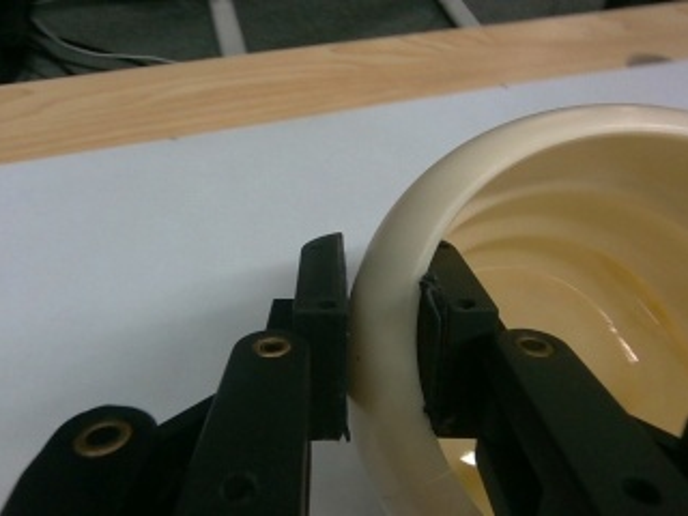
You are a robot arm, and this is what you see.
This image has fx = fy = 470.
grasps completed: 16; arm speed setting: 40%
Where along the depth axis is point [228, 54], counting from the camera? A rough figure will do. 1320 millimeters
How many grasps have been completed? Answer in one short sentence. 16 grasps have been completed.
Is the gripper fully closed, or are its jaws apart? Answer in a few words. Partly open, jaws apart
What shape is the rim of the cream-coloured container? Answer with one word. Round
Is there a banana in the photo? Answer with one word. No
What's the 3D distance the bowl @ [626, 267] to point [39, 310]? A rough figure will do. 225 millimeters
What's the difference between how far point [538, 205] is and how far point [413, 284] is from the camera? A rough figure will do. 66 millimeters
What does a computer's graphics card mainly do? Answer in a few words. Renders images for display
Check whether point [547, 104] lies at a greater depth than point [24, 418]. Yes
